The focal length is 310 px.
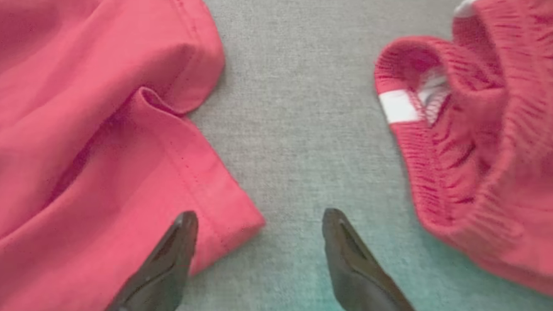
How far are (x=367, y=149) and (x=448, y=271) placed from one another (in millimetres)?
60

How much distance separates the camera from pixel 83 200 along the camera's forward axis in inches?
4.40

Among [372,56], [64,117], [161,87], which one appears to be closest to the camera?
[64,117]

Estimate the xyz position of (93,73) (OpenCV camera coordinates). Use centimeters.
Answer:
(-8.5, -3.8, 14.3)

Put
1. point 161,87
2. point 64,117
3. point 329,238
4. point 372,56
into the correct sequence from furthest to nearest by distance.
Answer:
point 372,56, point 161,87, point 64,117, point 329,238

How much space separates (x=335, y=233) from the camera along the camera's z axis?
9.5cm

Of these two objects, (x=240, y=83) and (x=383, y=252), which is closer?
(x=383, y=252)

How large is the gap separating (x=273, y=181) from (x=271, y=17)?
4.64 inches

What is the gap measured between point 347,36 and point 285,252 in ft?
0.452

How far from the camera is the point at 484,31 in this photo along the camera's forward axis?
0.496 feet

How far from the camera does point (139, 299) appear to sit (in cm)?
6.6

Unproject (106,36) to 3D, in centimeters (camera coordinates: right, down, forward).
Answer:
(-9.1, -6.4, 16.7)

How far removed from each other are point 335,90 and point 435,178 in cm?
6.5

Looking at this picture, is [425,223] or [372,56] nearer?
[425,223]

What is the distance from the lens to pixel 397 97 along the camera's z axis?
0.157m

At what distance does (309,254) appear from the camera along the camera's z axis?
116 millimetres

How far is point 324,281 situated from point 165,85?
111 mm

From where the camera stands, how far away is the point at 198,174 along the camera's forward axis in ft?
0.421

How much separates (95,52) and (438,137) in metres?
0.172

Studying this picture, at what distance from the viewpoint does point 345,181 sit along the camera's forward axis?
0.135m

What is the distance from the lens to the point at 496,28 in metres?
0.136

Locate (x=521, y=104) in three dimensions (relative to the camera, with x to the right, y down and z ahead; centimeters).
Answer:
(8.3, -1.7, 11.1)

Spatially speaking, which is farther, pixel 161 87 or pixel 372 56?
pixel 372 56
